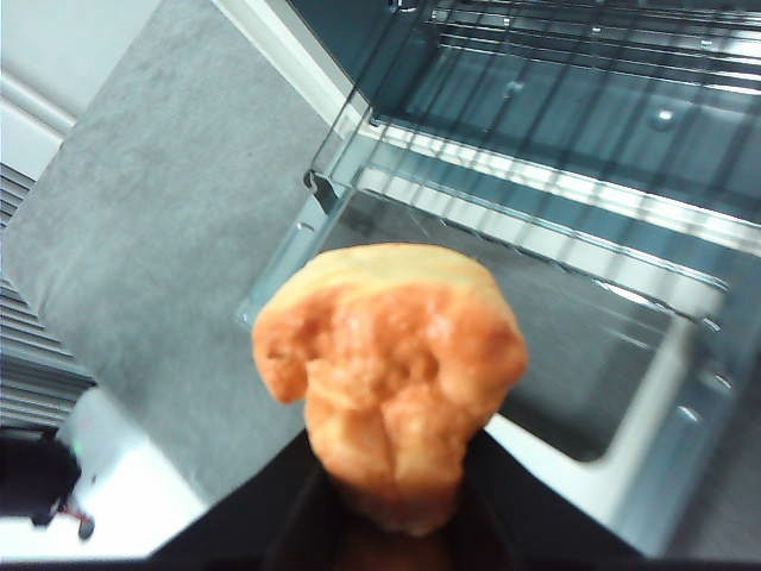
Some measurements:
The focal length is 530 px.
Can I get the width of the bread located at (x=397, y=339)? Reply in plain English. The width across the bread located at (x=397, y=339) works out to 3.9 cm.
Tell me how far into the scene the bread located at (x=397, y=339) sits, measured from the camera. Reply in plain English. The camera sees the bread located at (x=397, y=339) at a depth of 8.1 cm.
